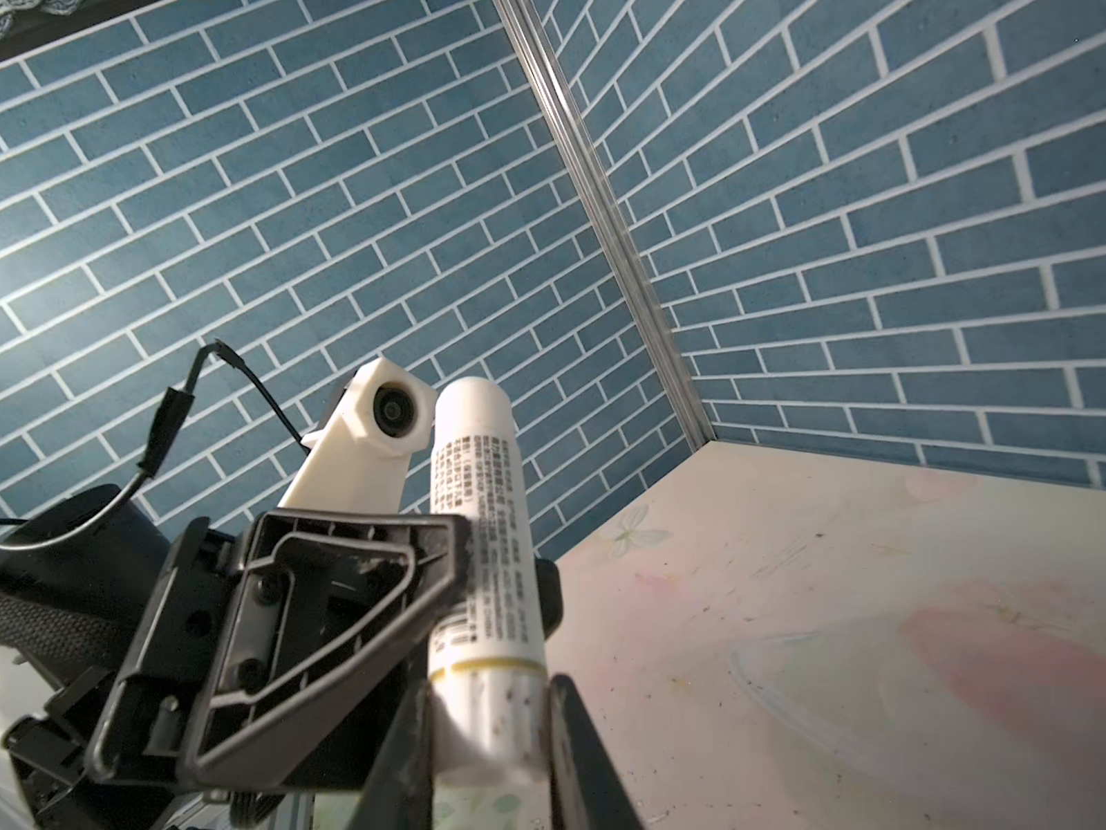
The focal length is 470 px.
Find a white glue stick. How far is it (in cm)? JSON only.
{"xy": [486, 644], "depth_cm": 9.2}
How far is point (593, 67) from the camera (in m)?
0.624
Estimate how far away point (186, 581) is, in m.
0.133
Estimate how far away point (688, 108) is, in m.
0.536
